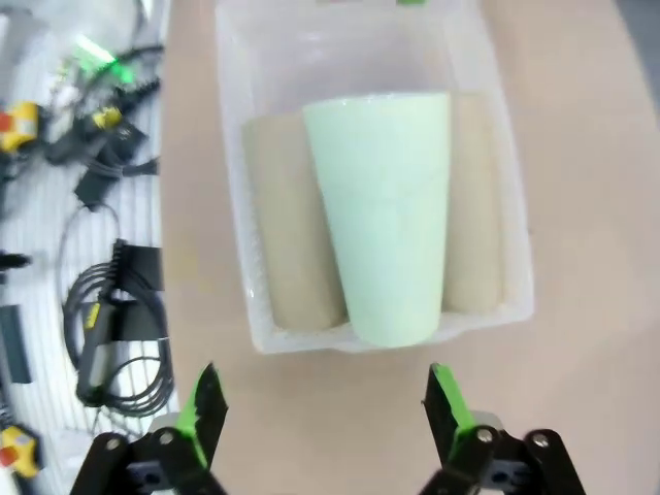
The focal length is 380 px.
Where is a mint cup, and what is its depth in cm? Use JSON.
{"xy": [384, 217], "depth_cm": 19.0}
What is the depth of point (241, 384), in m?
0.337
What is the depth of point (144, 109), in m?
0.493
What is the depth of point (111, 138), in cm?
48.5
